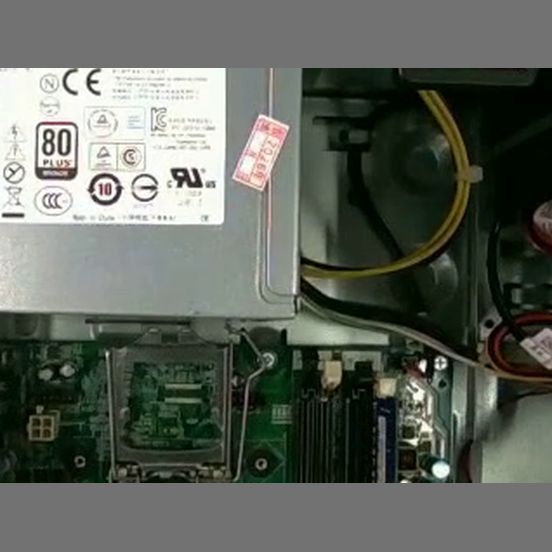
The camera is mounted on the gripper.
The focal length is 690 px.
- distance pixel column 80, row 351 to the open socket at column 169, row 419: 4.6 cm
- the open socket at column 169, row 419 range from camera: 27.8 cm
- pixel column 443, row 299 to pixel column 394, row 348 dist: 3.3 cm
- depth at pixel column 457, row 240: 31.5 cm
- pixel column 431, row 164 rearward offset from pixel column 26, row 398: 4.5 cm
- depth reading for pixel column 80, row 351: 27.6 cm
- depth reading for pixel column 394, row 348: 29.7 cm
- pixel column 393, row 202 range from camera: 31.2 cm
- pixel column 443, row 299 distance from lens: 31.1 cm
